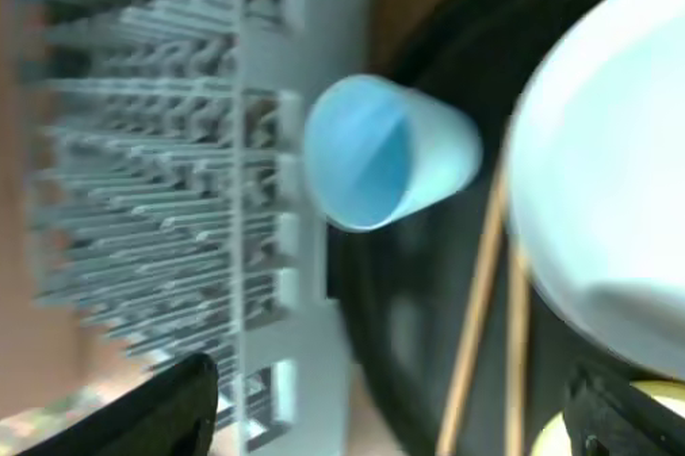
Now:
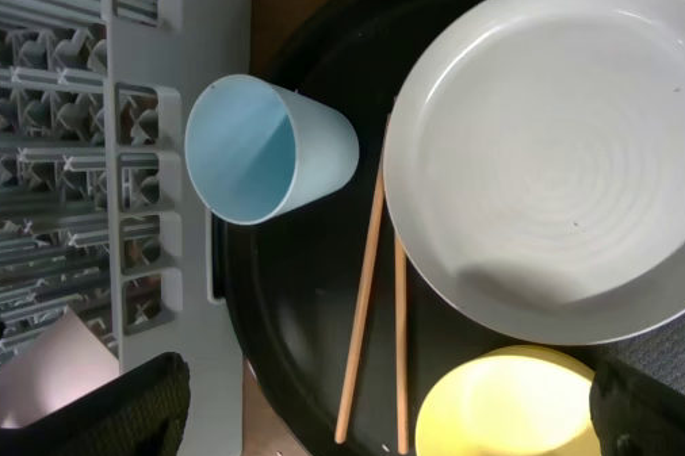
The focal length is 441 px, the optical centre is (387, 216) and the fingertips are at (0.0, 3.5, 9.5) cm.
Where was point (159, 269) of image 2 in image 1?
[276, 269]
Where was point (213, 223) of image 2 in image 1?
[328, 225]
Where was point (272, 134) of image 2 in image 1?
[389, 136]
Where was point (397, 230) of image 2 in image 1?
[520, 239]
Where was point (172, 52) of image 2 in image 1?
[294, 54]
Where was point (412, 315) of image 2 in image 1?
[533, 334]
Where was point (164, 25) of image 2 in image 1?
[288, 29]
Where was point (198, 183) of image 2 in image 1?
[316, 185]
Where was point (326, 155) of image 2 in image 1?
[445, 156]
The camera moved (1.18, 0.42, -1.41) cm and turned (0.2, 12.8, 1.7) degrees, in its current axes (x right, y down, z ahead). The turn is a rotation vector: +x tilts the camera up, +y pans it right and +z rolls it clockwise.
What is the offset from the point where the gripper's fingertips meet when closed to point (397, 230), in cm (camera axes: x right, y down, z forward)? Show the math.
Same point in image 1: (520, 239)
Lens distortion: small
With the camera's turn undone = (520, 239) rotated by (-0.2, -12.8, -1.7) degrees = (418, 237)
Parallax in x = 418 - 397 = 21 px
Pixels from centre = 418 - 387 = 31 px
Depth = (focal length × move right - pixels from centre × move ahead) / parallax = (441 × 1.18 - 31 × (-1.41)) / 21 = (520.38 - (-43.71)) / 21 = 564.09 / 21 = 26.9 cm
Right of the camera = (x - centre x) × depth / focal length = (397 - 387) × 26.9 / 441 = 0.6 cm
Down from the camera = (y - centre y) × depth / focal length = (230 - 216) × 26.9 / 441 = 0.9 cm
From the fingertips = (right, down, depth) - fingertips = (0.6, 0.9, 26.9) - (0.0, 3.5, 9.5) = (0.6, -2.6, 17.4) cm
Between the fingers? no
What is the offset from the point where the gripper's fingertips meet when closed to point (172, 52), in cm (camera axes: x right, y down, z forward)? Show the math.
Same point in image 1: (294, 54)
Lens distortion: small
With the camera's turn undone = (294, 54) rotated by (-0.2, -12.8, -1.7) degrees = (179, 48)
Parallax in x = 179 - 172 = 7 px, too small to triangulate
Depth by eye ≈ 27.0 cm
Right of the camera ≈ -13.3 cm
Down from the camera ≈ -10.2 cm
From the fingertips = (right, down, depth) - fingertips = (-13.3, -10.2, 27.0) - (0.0, 3.5, 9.5) = (-13.3, -13.7, 17.5) cm
Between the fingers? no
